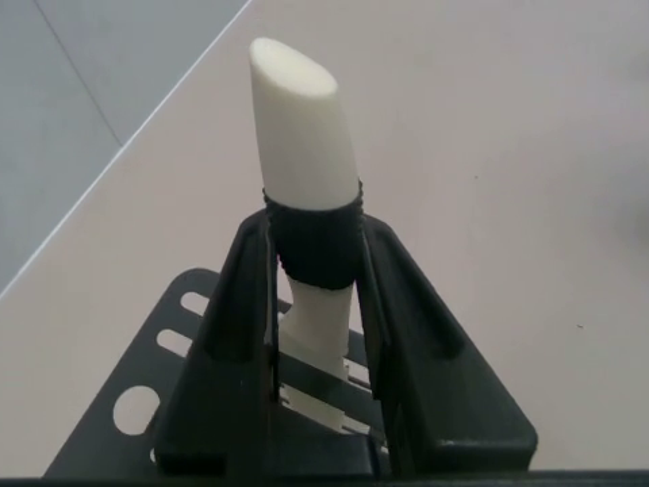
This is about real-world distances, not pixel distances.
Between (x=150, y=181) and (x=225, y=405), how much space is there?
0.506 meters

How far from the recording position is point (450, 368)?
72 mm

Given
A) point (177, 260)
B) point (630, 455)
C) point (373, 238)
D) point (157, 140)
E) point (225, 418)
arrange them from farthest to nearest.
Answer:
point (157, 140) → point (177, 260) → point (630, 455) → point (373, 238) → point (225, 418)

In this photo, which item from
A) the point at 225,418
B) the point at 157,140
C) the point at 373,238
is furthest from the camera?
the point at 157,140

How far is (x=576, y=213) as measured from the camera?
0.449 meters

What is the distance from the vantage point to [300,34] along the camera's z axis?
69.8 cm

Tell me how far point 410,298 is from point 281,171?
0.116 feet

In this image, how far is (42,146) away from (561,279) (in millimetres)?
534

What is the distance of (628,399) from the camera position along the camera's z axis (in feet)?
1.132

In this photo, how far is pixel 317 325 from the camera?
12.6cm

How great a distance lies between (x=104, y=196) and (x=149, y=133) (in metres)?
0.119

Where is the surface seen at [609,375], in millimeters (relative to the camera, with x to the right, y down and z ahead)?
(218, 102, 356)

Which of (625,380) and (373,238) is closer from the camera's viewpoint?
(373,238)

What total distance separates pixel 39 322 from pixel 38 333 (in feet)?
0.040

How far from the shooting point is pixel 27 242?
0.453m

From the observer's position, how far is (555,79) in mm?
576

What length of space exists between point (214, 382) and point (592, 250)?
0.441m

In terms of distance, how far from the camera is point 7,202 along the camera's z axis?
42.2 cm

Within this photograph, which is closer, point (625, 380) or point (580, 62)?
point (625, 380)

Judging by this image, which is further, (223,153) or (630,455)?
(223,153)

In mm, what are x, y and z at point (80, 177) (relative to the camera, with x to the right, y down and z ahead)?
(-296, -80, 504)

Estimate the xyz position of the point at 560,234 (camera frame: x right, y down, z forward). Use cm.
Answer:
(22.1, -0.8, 43.4)

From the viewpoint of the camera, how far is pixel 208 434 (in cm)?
6.0
